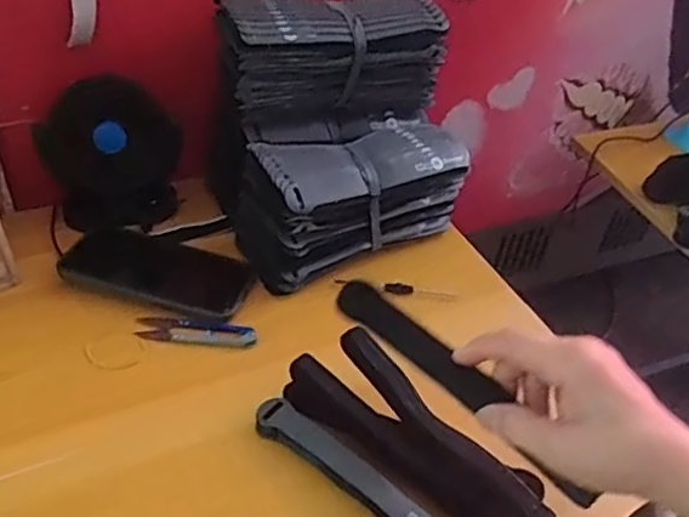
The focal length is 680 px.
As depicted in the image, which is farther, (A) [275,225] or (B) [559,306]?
(B) [559,306]

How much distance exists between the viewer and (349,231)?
0.624 m

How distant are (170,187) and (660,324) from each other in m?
1.160

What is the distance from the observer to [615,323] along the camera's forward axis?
1493 millimetres

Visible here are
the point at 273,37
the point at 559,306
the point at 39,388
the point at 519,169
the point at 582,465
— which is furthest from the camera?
the point at 559,306

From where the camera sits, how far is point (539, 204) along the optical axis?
1.035 metres

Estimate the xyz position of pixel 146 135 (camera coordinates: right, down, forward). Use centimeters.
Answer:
(-19.0, -11.8, 65.4)

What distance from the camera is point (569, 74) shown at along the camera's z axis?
0.895m

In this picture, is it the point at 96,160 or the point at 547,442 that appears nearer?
the point at 547,442

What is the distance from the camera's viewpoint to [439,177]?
0.653 metres

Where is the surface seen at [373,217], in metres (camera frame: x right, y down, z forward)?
(0.026, -0.037, 0.631)

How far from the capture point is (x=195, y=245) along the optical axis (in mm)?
649

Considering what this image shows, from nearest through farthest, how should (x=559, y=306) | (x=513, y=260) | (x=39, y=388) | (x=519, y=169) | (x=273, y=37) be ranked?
1. (x=39, y=388)
2. (x=273, y=37)
3. (x=519, y=169)
4. (x=513, y=260)
5. (x=559, y=306)

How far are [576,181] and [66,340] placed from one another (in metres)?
0.761

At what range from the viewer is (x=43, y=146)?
0.611m

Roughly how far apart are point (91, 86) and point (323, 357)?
0.319m

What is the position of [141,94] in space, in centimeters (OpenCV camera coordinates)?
(-18.9, -15.3, 63.5)

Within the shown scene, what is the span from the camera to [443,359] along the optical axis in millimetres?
437

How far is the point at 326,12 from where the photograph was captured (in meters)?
0.620

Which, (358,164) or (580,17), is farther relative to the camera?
(580,17)

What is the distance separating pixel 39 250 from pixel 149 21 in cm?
23.5

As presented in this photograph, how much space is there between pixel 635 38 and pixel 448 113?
10.77 inches

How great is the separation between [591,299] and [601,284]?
0.040 meters
